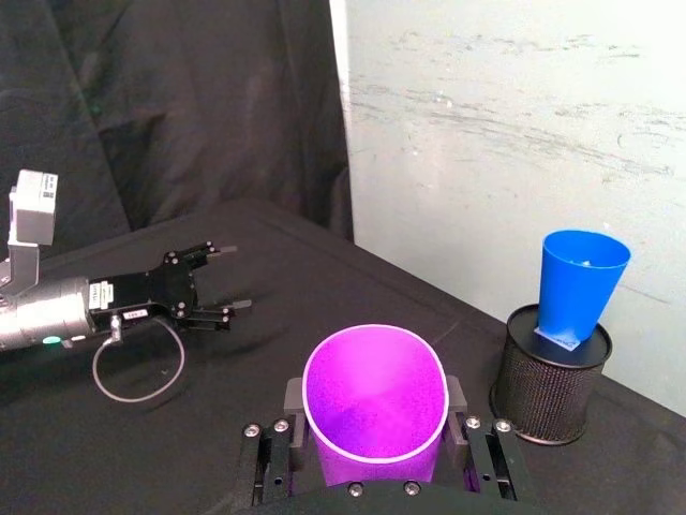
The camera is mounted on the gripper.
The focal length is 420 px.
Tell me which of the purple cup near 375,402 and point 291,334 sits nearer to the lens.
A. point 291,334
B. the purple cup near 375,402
B
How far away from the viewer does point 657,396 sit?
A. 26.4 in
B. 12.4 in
A
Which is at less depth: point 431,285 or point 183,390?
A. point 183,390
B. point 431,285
A
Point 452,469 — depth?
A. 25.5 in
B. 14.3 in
B
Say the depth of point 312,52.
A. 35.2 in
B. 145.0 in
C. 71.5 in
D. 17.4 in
A
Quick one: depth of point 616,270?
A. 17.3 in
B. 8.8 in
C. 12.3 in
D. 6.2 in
C
